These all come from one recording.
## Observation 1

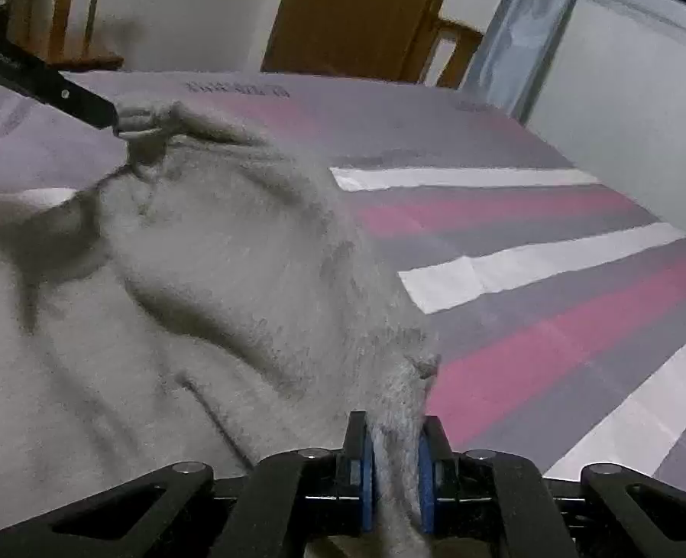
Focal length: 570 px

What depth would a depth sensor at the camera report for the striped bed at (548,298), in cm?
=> Its depth is about 50.8 cm.
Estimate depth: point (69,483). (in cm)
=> That's 20.1 cm.
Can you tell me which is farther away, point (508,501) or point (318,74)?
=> Point (318,74) is the more distant one.
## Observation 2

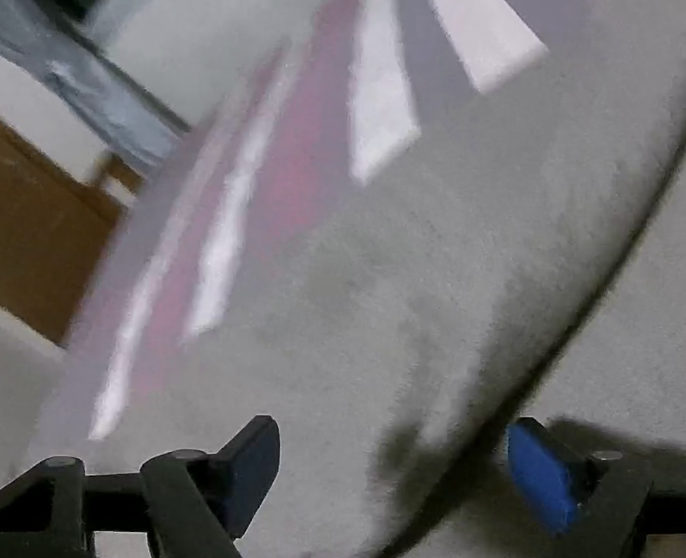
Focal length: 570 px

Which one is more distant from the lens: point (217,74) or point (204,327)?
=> Point (217,74), I'd say.
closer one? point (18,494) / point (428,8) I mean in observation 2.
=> Pretty sure it's point (18,494).
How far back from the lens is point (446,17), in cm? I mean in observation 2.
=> 48.0 cm.
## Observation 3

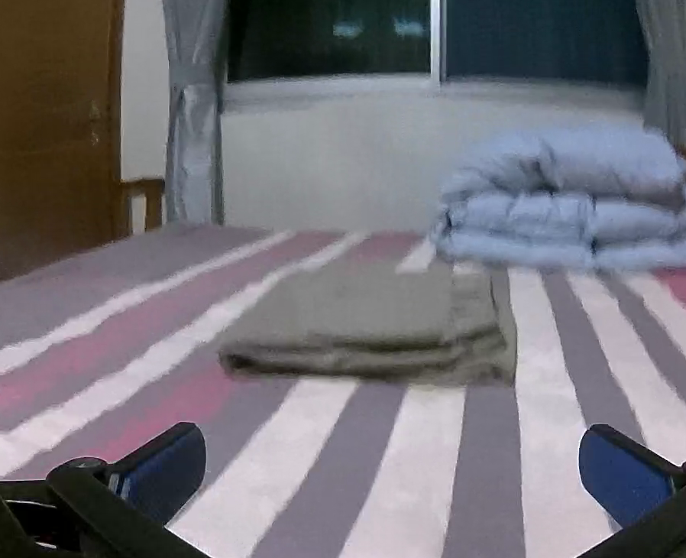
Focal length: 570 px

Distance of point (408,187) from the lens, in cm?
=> Somewhere near 195.5 cm.
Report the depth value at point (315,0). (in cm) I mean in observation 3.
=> Looks like 196.5 cm.
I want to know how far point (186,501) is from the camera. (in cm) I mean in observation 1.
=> Around 7.9 cm.
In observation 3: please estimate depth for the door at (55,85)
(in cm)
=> Close to 210.6 cm.
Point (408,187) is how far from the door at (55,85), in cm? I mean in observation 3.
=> I get 155.5 cm.
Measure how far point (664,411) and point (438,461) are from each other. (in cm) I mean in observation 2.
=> That's roughly 8.2 cm.
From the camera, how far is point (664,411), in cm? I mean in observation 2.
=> Approximately 14.7 cm.
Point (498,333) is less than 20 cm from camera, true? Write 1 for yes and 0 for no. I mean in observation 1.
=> 0
